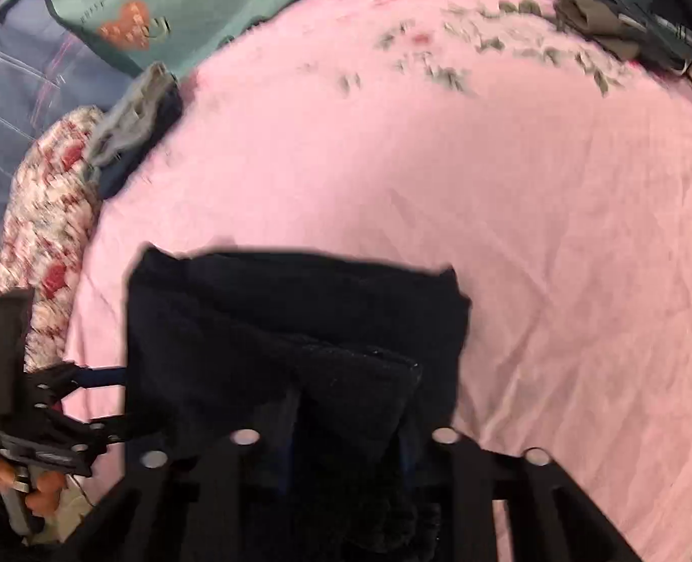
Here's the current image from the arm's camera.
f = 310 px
Q1. Tell me: point (235, 475) or point (181, 389), which is nearer the camera?
A1. Going with point (235, 475).

Q2. How far off is point (500, 155) from whoever took this picture? Round it.
A2. That's 0.18 meters.

Q3. How far apart, point to point, are point (500, 155) and point (235, 475)? Round it.
A3. Roughly 0.22 meters.

Q4. What is the distance between the camera and point (386, 305)? Round it.
A4. Point (386, 305) sits about 0.16 meters away.

